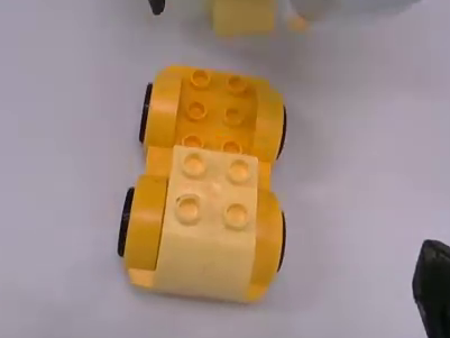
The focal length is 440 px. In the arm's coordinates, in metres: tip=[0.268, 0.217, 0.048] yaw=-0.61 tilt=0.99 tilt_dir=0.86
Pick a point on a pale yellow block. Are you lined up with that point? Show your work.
Pale yellow block: at (212, 220)
Where the gripper would land if lowered vertically: (169, 312)
Gap right in the picture: about 0.011 m
Gap up in the picture: about 0.025 m
Picture right, in the arm's axes = (cos(yaw), sin(yaw)) = (cos(-0.61), sin(-0.61)) = (0.820, -0.573)
Picture up, in the arm's axes = (-sin(yaw), cos(yaw)) = (0.573, 0.820)
Move = gap right * picture right + gap up * picture up = 0.011 * (0.820, -0.573) + 0.025 * (0.573, 0.820) = (0.023, 0.014) m
Target = tip + move = (0.268, 0.217) + (0.023, 0.014) = (0.291, 0.231) m
Length of the move = sqrt(0.023^2 + 0.014^2) = 0.027 m
Lined up (within 0.02 m)? 0.027 >= 0.02, so no
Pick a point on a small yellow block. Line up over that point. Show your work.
Small yellow block: at (240, 7)
Where the gripper would land if lowered vertically: (169, 312)
Gap right in the picture: about 0.032 m
Gap up in the picture: about 0.143 m
Picture right, in the arm's axes = (cos(yaw), sin(yaw)) = (cos(-0.61), sin(-0.61)) = (0.820, -0.573)
Picture up, in the arm's axes = (-sin(yaw), cos(yaw)) = (0.573, 0.820)
Move = gap right * picture right + gap up * picture up = 0.032 * (0.820, -0.573) + 0.143 * (0.573, 0.820) = (0.108, 0.099) m
Target = tip + move = (0.268, 0.217) + (0.108, 0.099) = (0.376, 0.316) m
Length of the move = sqrt(0.108^2 + 0.099^2) = 0.147 m
Lined up already (within 0.02 m)? 0.147 >= 0.02, so no
